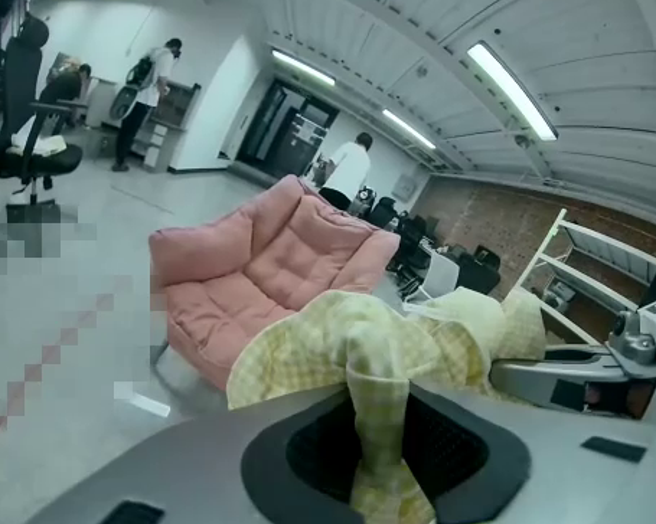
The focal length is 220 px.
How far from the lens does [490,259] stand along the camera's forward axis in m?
1.712

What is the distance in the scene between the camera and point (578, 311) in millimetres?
1298

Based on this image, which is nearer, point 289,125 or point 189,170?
point 189,170

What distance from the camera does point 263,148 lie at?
202.87 inches

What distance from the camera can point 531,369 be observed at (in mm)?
98

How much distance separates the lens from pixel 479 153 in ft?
10.850

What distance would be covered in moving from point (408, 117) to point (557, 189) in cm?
294.9

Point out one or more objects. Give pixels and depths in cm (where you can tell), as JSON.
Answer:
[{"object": "cloth", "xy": [378, 398]}, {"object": "chair", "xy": [271, 259], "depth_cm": 95.3}]

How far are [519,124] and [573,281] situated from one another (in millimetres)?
2095

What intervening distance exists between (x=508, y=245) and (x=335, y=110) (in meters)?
4.836

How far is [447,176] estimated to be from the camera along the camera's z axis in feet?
14.688

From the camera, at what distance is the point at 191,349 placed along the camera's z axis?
0.566m

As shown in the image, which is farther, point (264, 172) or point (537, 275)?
point (264, 172)

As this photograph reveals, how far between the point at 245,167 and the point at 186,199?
2.944m

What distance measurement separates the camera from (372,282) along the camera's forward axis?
0.783 meters

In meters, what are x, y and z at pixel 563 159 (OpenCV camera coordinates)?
(2.959, -1.466, 1.682)

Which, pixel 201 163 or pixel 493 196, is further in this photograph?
pixel 201 163

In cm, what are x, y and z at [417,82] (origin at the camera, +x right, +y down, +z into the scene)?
(117.1, -271.9, 255.7)
